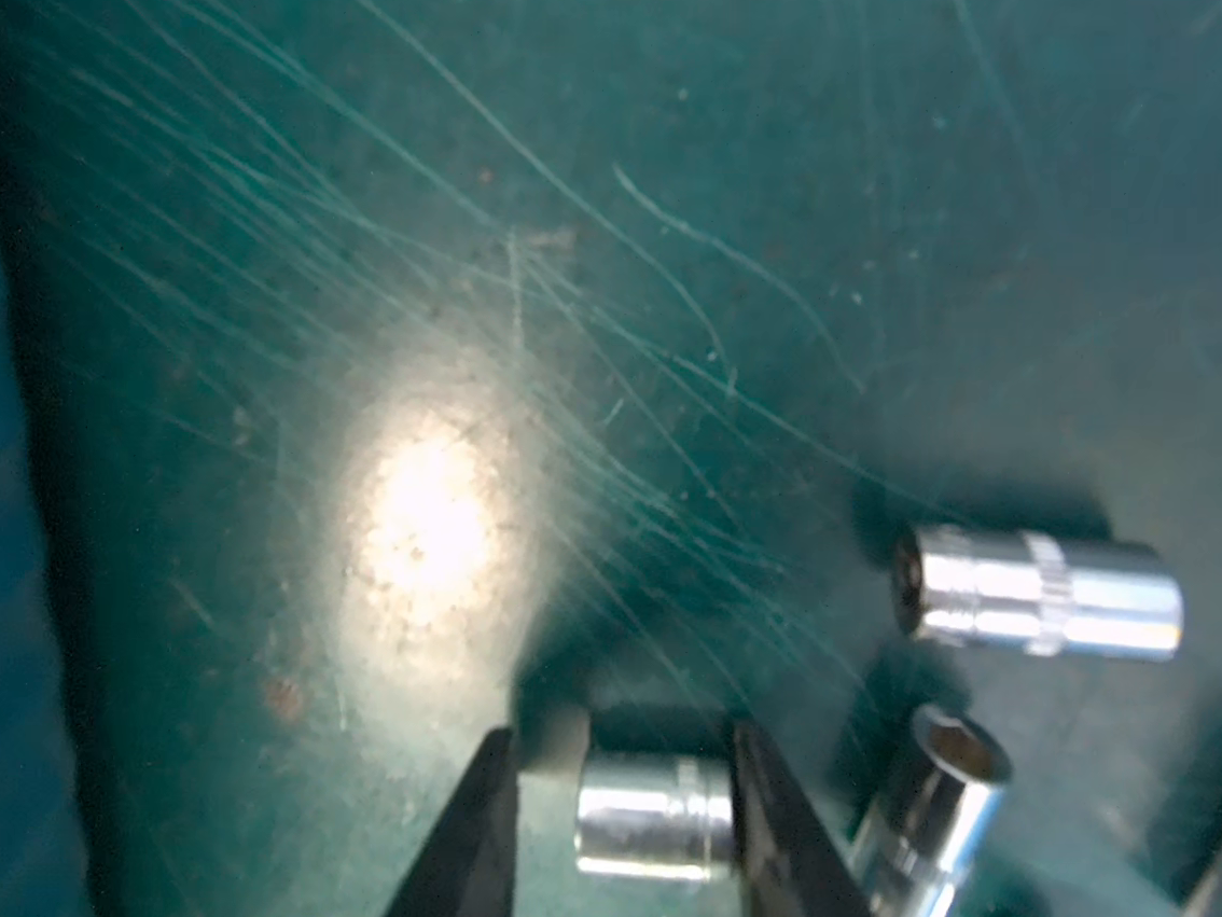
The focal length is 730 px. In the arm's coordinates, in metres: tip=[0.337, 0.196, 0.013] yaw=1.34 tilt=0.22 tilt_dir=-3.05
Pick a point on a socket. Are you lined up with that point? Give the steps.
Socket: pixel (656, 818)
Spot straight below the gripper: (611, 798)
Error right in the picture ≈ 0.006 m
Error up in the picture ≈ 0.004 m
Picture right, in the arm's axes = (cos(yaw), sin(yaw)) = (cos(1.34), sin(1.34)) = (0.229, 0.973)
Picture up, in the arm's axes = (-sin(yaw), cos(yaw)) = (-0.973, 0.229)
Move = error right * picture right + error up * picture up = 0.006 * (0.229, 0.973) + 0.004 * (-0.973, 0.229) = (-0.003, 0.007) m
New position = tip + move = (0.337, 0.196) + (-0.003, 0.007) = (0.334, 0.203) m
Distance to move = sqrt((-0.003)^2 + 0.007^2) = 0.008 m
Lined up (within 0.02 m)? 0.008 < 0.02, so yes
